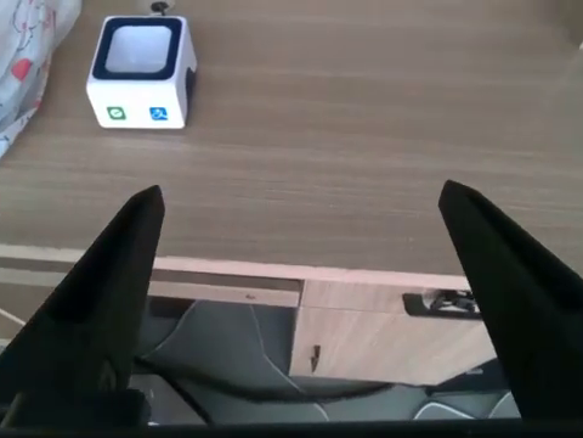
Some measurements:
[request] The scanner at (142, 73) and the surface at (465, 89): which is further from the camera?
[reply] surface at (465, 89)
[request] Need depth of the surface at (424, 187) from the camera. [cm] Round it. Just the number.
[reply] 43
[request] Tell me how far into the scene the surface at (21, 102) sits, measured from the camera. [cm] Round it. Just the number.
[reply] 41
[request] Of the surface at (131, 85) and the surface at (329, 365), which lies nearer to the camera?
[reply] surface at (131, 85)
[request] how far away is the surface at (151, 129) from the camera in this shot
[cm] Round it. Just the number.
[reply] 45
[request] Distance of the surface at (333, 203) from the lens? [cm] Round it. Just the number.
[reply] 41
